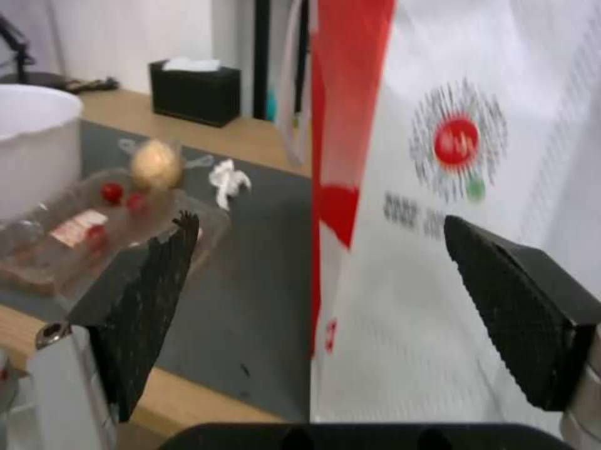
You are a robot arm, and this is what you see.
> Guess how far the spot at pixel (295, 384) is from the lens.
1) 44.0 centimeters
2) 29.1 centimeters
2
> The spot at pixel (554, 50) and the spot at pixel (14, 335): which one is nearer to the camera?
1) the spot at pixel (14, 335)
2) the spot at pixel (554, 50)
2
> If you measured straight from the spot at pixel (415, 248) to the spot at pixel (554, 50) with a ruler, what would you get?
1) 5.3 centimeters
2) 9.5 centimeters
2
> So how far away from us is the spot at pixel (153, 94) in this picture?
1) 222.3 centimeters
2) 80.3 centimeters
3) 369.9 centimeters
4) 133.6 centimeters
2
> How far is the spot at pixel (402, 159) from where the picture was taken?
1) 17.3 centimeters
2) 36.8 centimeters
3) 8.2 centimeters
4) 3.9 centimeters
1
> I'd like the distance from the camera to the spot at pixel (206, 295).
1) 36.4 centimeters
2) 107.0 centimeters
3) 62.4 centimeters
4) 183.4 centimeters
1
